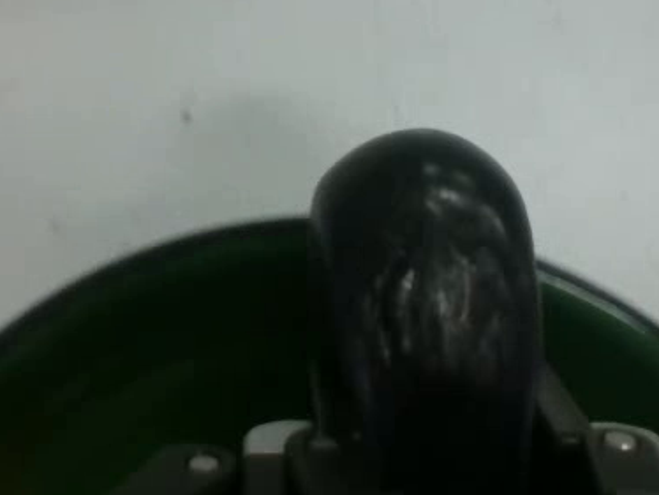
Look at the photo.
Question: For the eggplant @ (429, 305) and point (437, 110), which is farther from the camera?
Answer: Probably point (437, 110).

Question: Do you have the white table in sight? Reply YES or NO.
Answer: YES

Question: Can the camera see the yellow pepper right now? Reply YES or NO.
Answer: NO

